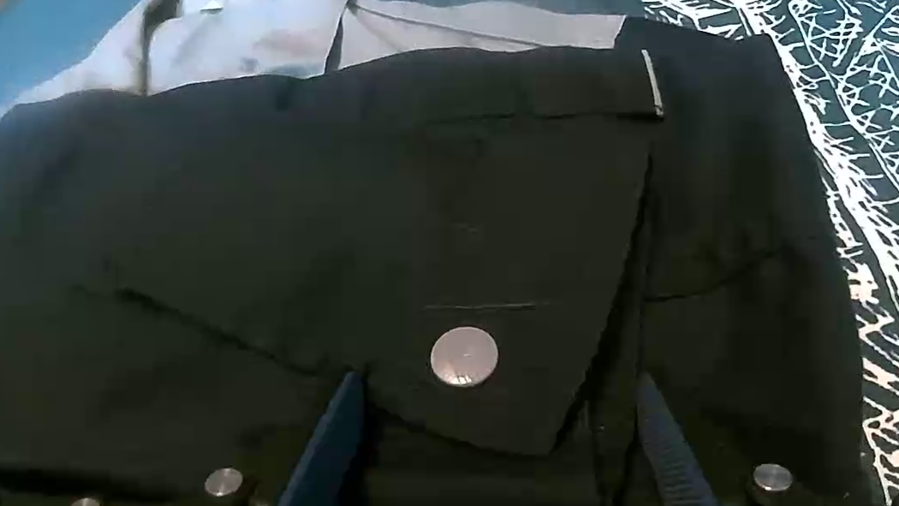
* **the small pale button @ (467, 352) camera depth:** 11 cm
